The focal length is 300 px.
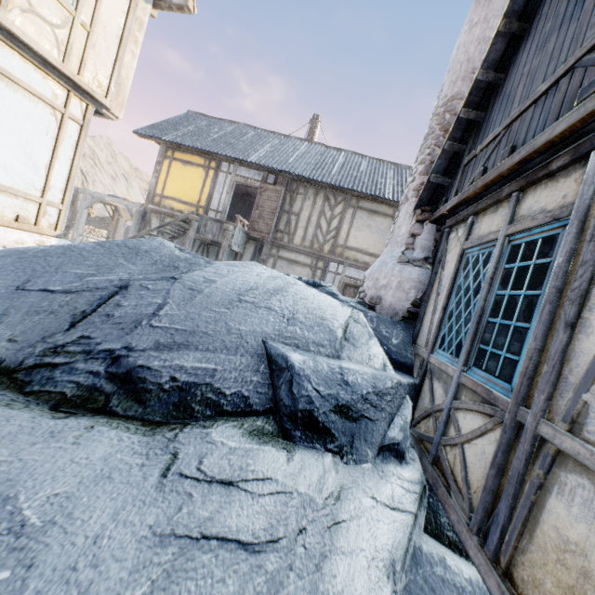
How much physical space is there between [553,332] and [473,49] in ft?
17.8

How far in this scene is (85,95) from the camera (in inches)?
239

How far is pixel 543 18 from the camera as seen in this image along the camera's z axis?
3.03 meters

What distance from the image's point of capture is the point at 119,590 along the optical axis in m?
1.20

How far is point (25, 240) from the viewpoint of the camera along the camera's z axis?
5.61 meters

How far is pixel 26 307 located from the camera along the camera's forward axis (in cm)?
262

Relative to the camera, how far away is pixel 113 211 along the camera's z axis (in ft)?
55.2

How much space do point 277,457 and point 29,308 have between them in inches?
98.6

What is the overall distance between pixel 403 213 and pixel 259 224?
338 inches

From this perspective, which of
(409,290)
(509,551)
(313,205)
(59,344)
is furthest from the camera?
(313,205)

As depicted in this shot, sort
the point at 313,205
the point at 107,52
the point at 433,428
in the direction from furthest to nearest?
1. the point at 313,205
2. the point at 107,52
3. the point at 433,428

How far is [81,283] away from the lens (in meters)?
2.96

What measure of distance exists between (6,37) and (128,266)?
486cm

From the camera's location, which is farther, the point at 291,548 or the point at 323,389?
the point at 323,389

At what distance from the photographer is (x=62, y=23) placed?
5254mm

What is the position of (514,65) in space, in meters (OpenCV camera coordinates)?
(2.48, -2.65, 3.40)

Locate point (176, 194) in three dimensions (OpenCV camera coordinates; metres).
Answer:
(-5.49, -4.65, 13.46)

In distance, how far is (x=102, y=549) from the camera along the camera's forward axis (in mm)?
1312

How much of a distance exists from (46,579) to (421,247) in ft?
16.8

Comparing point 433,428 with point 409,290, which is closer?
point 433,428

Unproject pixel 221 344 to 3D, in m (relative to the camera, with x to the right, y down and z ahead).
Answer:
(-0.73, 0.45, 2.88)

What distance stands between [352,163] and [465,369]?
13.6 m

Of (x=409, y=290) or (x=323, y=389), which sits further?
(x=409, y=290)
